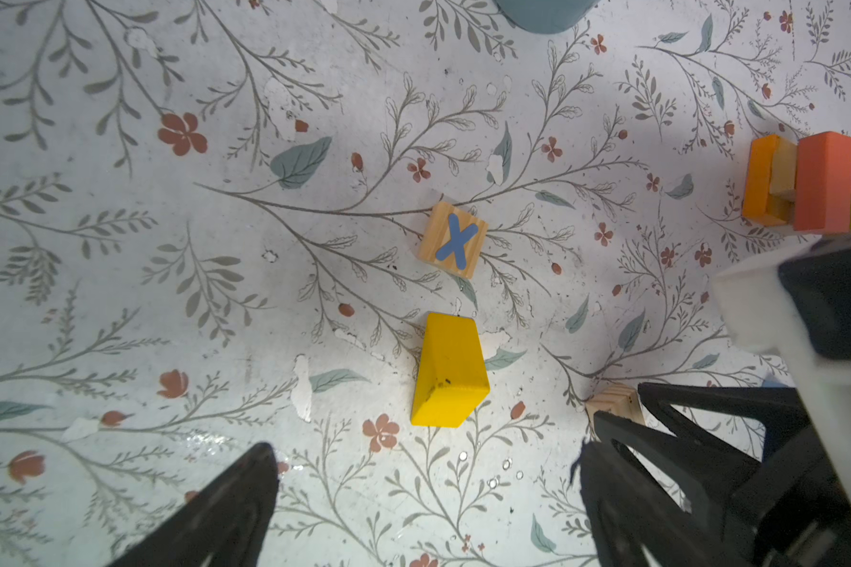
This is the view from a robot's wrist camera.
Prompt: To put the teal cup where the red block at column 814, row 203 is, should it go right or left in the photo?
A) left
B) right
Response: B

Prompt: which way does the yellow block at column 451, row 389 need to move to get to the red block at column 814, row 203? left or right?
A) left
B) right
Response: B

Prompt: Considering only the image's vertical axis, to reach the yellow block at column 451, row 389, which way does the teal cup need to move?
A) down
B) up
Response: A

